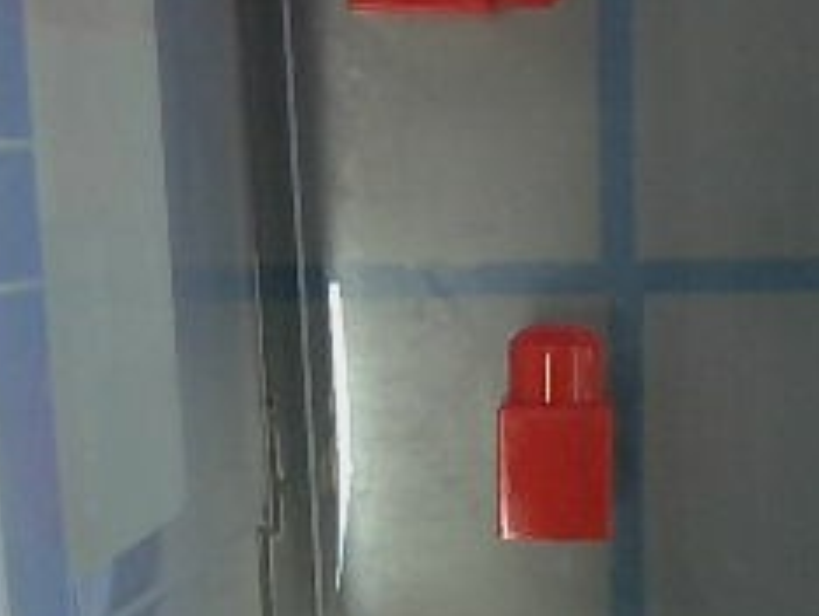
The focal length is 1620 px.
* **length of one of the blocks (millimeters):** 58
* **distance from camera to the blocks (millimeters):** 435
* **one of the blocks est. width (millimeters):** 31
